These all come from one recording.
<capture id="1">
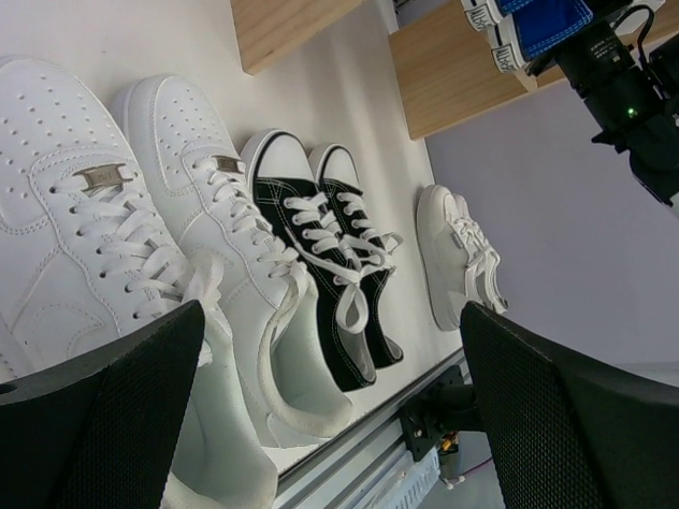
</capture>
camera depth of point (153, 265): 20.7 centimeters
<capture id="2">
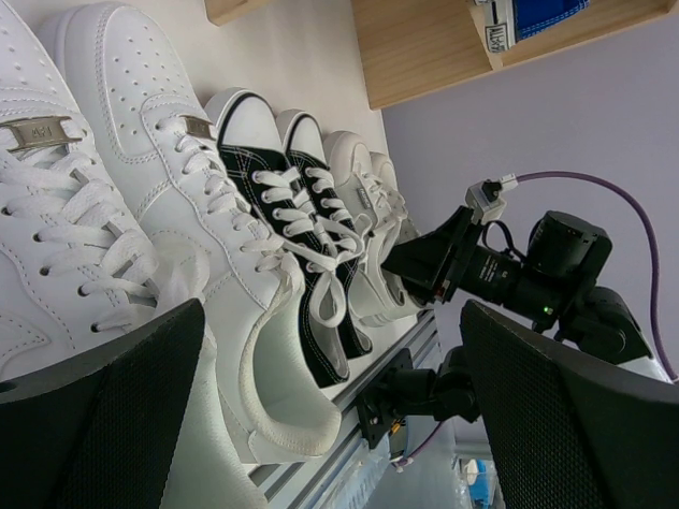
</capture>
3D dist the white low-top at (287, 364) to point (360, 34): 61.9 centimeters
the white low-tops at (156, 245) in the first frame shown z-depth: 21.5 centimeters
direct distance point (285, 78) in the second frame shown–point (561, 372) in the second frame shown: 45.8 centimeters
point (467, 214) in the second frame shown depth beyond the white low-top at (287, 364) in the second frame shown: 12.1 centimeters
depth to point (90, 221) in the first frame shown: 20.6 centimeters
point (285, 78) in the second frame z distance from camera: 47.2 centimeters
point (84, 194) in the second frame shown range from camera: 16.0 centimeters
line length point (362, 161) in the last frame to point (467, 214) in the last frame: 17.7 centimeters
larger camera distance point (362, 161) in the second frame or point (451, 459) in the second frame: point (451, 459) in the second frame
